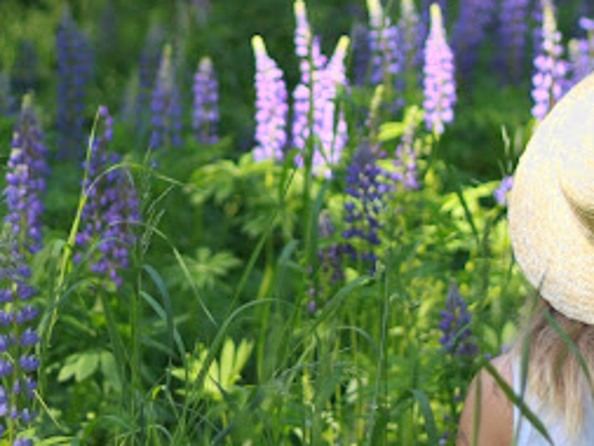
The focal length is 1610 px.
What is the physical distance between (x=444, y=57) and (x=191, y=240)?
96 cm

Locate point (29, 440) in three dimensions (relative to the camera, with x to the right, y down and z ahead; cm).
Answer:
(-48, 39, 292)

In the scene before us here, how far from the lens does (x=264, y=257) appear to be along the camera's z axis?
16.0 feet

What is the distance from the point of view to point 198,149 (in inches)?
194

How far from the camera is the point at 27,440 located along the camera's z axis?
9.66 feet

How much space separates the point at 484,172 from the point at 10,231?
2959 millimetres

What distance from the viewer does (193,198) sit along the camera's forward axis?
446cm

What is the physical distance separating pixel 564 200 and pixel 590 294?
0.52ft

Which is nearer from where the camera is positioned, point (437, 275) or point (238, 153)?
point (437, 275)

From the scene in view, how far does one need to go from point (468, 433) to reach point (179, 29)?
160 inches

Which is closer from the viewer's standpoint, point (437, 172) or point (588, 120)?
point (588, 120)

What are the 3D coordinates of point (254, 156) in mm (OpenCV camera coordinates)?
(-125, -199, 4816)

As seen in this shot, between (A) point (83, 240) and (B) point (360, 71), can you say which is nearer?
(A) point (83, 240)

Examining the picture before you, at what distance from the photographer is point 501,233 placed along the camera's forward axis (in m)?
4.16

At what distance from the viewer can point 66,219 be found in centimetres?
454

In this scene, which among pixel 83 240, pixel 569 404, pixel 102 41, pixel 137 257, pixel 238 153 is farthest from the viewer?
pixel 102 41

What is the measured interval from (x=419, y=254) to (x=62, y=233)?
937 millimetres

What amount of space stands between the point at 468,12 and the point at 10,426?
411 centimetres

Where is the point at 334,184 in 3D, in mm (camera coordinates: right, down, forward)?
(108, -111, 4607)

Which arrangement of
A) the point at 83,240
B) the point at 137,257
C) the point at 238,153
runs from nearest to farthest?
the point at 137,257 < the point at 83,240 < the point at 238,153

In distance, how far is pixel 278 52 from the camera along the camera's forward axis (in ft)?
20.1

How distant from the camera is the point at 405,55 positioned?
5507 mm

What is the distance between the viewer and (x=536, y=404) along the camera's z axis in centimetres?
243
